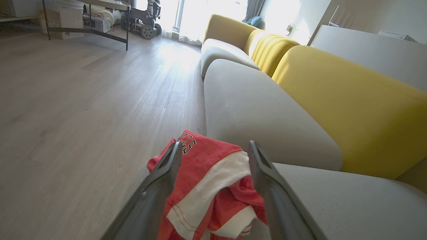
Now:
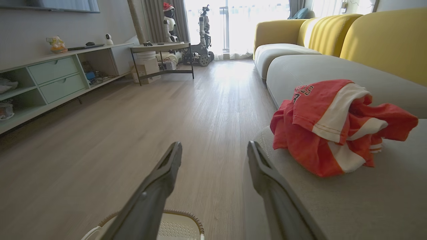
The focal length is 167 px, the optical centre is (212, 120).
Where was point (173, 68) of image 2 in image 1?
[105, 29]
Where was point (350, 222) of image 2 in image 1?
out of view
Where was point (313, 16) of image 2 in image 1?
[263, 27]
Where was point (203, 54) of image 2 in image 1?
[148, 24]
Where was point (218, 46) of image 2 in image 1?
[168, 21]
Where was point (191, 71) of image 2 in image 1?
[126, 41]
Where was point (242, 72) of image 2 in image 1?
[186, 60]
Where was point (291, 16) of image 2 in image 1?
[245, 20]
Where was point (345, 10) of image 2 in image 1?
[288, 33]
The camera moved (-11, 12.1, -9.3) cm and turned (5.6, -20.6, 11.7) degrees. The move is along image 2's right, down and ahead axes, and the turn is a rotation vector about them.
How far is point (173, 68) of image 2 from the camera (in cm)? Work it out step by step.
Match in image 1: (105, 29)
Lens distortion: small
With the camera's turn undone = (105, 29) rotated by (-5.6, 20.6, -11.7) degrees = (167, 74)
Shift in x = 167 - 173 = -6 px, too small to triangulate
Depth ≈ 296.1 cm
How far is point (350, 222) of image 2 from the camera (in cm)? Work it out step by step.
Match in image 1: out of view, so can't triangulate
Depth ≈ 21.6 cm
